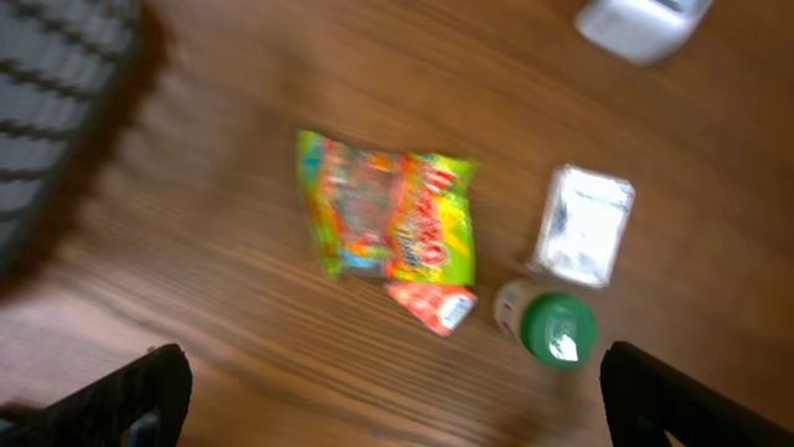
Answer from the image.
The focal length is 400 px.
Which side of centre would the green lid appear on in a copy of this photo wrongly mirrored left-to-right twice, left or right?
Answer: right
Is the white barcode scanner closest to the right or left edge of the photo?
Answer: right
